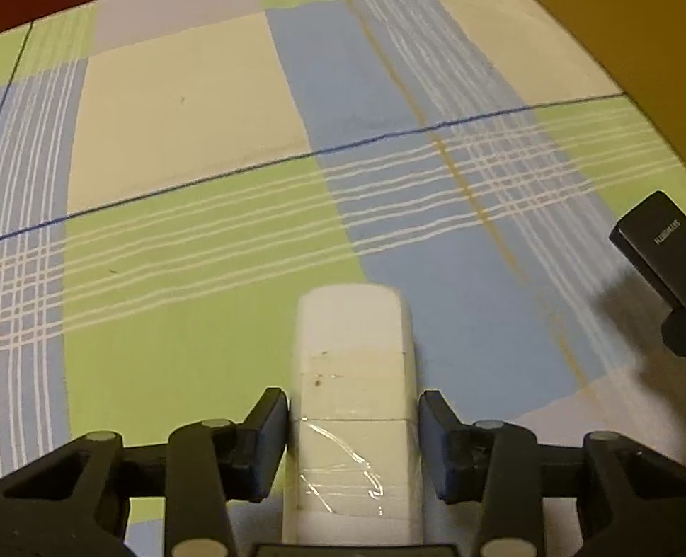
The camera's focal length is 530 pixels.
> Depth estimate for the spot at 245,347, please. No need to be exact.
Approximately 223 mm.
> For this image, is the spot at 6,118 less than 590 mm away from the camera? Return a boolean.
True
> What is the depth value of the spot at 488,528? No need to be exact.
Approximately 66 mm.
> distance from camera to the spot at 50,384? No need to be exact.
Approximately 210 mm.
> Next, the distance between the spot at 438,548 and the spot at 488,528. No need to be exact.
Approximately 9 mm.
